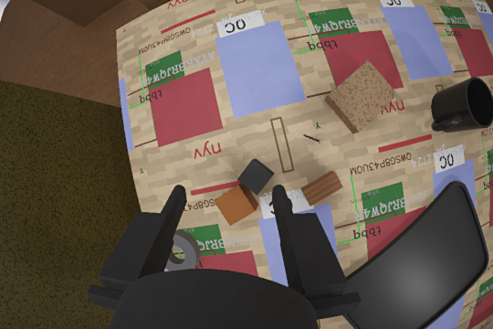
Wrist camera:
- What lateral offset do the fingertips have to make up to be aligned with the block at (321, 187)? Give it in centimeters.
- Around 10.7 cm right.
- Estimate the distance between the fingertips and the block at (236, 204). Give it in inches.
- Something like 4.1 in.
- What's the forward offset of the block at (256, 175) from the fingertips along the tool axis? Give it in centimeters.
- Approximately 9.7 cm.
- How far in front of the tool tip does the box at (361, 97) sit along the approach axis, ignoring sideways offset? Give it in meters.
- Close to 0.109 m.
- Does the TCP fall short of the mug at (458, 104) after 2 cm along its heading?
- yep
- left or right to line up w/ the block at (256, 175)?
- Right, I think.
